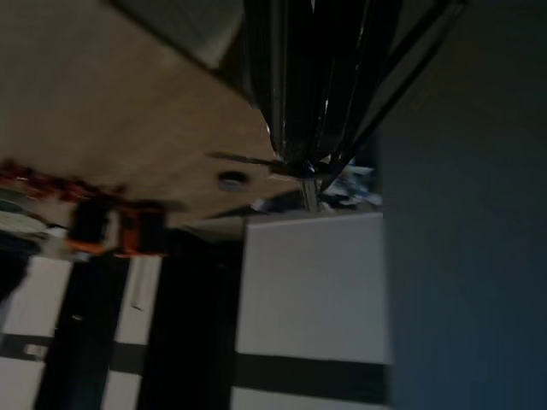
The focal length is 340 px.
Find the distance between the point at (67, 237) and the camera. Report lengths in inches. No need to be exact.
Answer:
22 in
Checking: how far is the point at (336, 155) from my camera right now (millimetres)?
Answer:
99 mm
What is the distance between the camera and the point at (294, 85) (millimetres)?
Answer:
72 mm
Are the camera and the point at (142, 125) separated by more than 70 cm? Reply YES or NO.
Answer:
NO
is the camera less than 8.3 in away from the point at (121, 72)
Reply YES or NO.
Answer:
NO
